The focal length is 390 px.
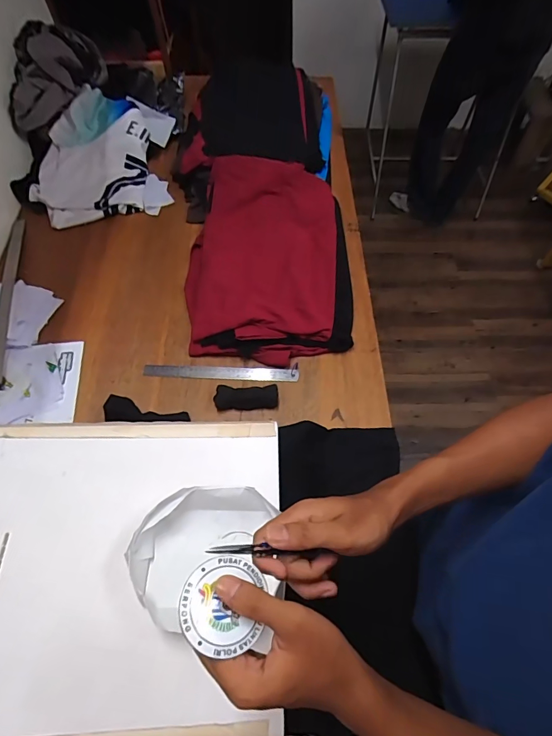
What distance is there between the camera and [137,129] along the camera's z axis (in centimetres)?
117.4

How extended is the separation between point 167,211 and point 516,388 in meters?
1.599

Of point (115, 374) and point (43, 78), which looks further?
point (43, 78)

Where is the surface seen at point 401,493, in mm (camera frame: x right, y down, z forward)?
(118, 118, 350)

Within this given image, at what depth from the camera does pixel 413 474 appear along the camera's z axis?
0.362 meters

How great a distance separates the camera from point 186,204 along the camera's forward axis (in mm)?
1113

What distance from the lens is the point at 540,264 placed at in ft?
6.898

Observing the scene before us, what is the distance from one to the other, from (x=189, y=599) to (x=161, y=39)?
1698 mm

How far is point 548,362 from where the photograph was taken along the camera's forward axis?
1786 mm

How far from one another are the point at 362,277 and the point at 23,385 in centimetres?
78.7

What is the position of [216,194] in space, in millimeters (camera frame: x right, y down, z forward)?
(-146, -437, 1063)

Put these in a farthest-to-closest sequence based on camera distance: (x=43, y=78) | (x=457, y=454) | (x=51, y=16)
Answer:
(x=51, y=16)
(x=43, y=78)
(x=457, y=454)

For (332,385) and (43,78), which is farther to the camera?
(43,78)

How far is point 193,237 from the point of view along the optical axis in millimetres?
1033

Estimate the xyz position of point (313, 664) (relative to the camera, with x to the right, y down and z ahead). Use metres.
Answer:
(0.027, 0.213, 0.260)

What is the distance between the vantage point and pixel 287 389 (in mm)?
819

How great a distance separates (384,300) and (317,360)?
1245 mm

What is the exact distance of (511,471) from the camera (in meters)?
0.379

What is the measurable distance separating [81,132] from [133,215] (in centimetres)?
30.1

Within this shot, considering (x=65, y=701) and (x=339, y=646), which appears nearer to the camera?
(x=339, y=646)

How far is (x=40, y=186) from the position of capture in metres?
1.114

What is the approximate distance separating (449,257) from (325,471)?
1.840 m

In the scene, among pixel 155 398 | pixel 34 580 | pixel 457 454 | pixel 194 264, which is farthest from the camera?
pixel 194 264
